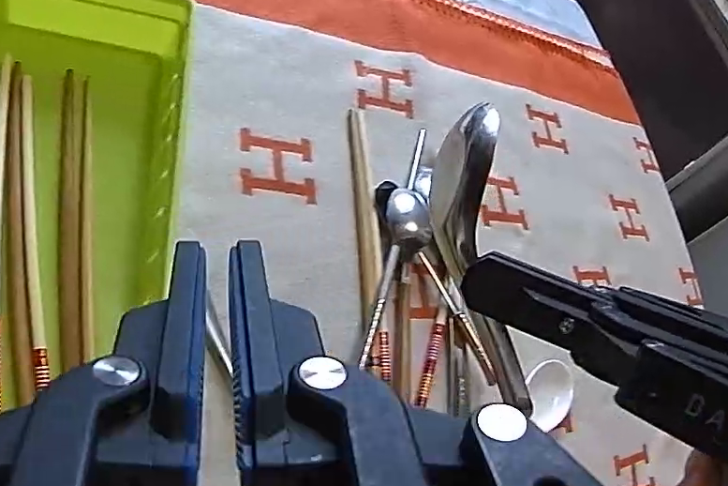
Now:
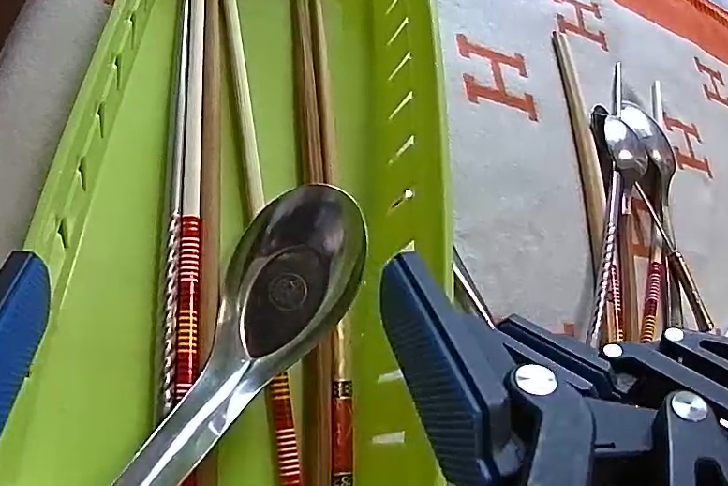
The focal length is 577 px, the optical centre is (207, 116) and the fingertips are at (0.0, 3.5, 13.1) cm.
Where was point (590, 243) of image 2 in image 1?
[361, 313]
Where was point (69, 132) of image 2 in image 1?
out of view
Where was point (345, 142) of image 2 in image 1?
[117, 244]
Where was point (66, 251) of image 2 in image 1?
out of view
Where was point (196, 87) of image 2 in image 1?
out of view
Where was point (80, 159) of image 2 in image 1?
out of view
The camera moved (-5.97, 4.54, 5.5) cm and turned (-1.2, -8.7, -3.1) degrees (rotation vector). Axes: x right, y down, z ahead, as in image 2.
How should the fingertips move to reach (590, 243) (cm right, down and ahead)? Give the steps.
Same point in image 1: (361, 313)
Lens distortion: too large to triangulate
Depth ≈ 22.5 cm
Right of the camera ≈ 18.2 cm
Down from the camera ≈ 6.0 cm
Offset = (right, down, depth) − fingertips = (18.2, 6.0, 22.5) − (0.0, 3.5, 13.1) = (18.2, 2.5, 9.4) cm
Is that point where the fingertips would close? no
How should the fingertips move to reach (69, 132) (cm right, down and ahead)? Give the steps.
Same point in image 1: out of view, so can't triangulate
Depth ≈ 15.3 cm
Right of the camera = (x − centre x) × depth / focal length = (69 − 207) × 15.3 / 577 = -3.7 cm
Down from the camera = (y − centre y) × depth / focal length = (132 − 116) × 15.3 / 577 = 0.4 cm
Offset = (right, down, depth) − fingertips = (-3.7, 0.4, 15.3) − (0.0, 3.5, 13.1) = (-3.7, -3.1, 2.2) cm
Is that point where the fingertips would close? no
